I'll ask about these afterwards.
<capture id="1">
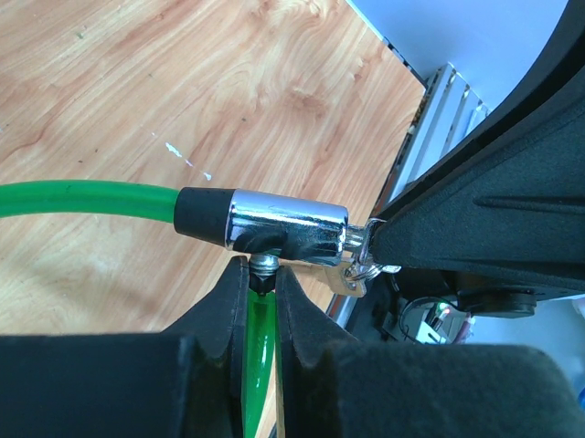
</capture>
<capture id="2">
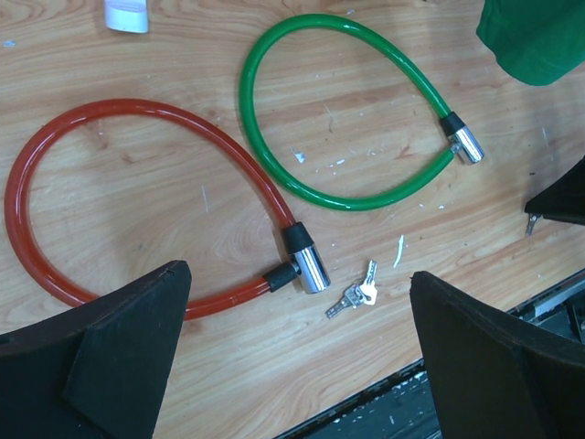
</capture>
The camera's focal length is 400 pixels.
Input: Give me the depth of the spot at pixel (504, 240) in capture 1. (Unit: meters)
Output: 0.128 m.
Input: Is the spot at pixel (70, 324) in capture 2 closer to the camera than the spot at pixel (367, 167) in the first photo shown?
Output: Yes.
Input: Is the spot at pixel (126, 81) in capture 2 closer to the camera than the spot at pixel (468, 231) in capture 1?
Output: No.
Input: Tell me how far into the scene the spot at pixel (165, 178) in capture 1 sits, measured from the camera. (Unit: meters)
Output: 0.283 m.
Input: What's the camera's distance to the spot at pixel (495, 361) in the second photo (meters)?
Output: 0.081 m.
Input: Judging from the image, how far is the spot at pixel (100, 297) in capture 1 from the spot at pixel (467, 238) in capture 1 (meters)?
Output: 0.214 m.
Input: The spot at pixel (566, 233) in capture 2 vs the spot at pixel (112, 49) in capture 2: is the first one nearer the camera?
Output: No.
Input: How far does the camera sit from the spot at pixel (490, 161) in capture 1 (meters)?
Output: 0.120 m.
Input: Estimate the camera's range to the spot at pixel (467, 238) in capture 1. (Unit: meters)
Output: 0.129 m.
